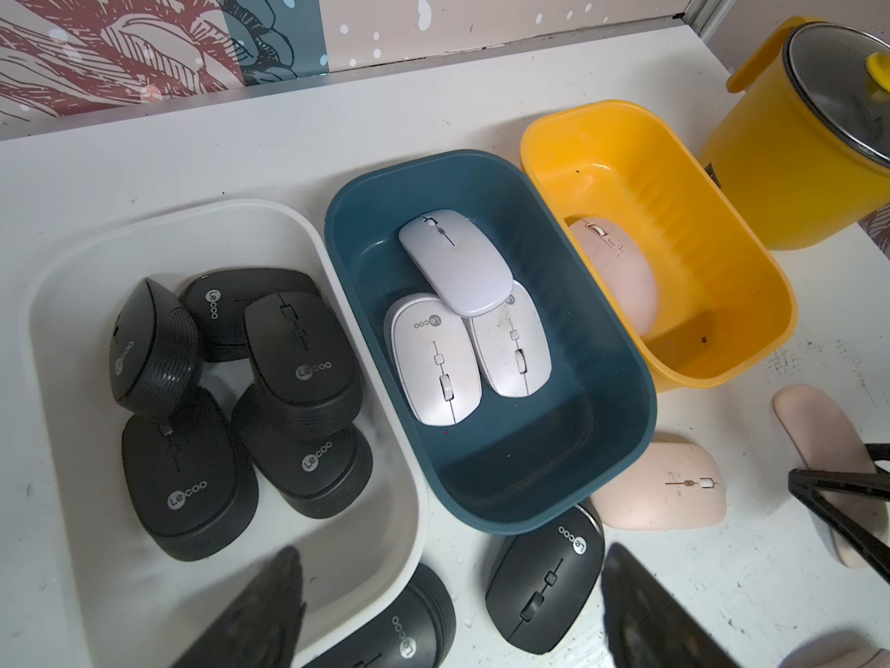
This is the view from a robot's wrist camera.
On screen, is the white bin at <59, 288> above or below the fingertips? Above.
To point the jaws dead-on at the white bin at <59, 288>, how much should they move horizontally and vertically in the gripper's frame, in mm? 225 millimeters left, 12 millimeters up.
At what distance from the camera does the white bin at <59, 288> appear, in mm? About 224 millimeters.
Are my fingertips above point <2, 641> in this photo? Yes.
